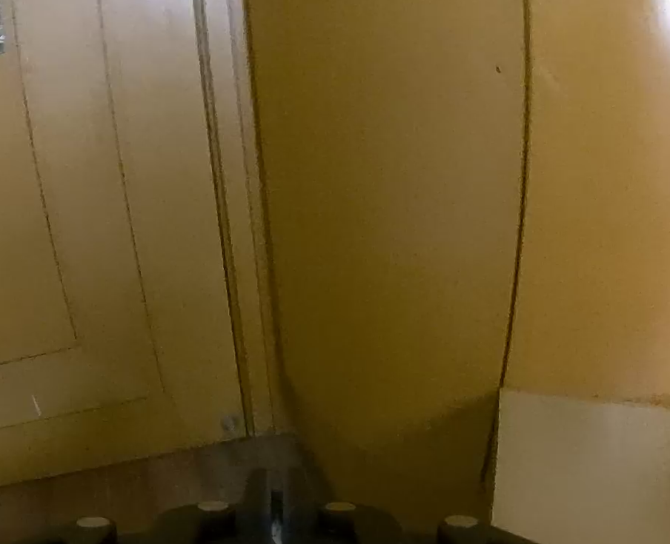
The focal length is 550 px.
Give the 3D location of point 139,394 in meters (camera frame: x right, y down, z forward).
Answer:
(-0.351, 0.217, 0.949)

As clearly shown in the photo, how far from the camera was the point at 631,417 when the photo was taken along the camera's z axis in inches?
20.36

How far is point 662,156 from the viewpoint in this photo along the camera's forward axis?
1.537 feet

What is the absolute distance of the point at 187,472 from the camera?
96.7cm

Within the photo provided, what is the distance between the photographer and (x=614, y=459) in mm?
462

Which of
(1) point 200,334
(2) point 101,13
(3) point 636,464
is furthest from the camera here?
(1) point 200,334

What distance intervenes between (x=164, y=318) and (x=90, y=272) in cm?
15.3

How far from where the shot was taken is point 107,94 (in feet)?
2.55

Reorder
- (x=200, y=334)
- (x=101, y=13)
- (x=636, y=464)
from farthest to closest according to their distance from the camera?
1. (x=200, y=334)
2. (x=101, y=13)
3. (x=636, y=464)

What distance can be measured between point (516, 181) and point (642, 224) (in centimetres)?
13.7

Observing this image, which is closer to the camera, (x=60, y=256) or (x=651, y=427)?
(x=651, y=427)

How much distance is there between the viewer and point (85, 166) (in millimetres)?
792

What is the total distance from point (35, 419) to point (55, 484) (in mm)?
146

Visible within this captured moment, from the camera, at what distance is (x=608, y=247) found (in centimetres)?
51.4

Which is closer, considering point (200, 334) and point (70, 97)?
point (70, 97)

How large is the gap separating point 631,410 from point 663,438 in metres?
0.05

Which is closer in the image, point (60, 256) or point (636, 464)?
point (636, 464)

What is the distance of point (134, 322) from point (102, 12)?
516 mm

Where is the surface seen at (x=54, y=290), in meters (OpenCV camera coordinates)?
(-0.449, 0.019, 0.825)

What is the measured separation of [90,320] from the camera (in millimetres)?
866

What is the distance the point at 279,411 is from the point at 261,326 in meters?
0.19

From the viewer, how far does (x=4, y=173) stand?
29.03 inches

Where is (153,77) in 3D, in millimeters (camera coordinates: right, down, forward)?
(-269, -310, 801)
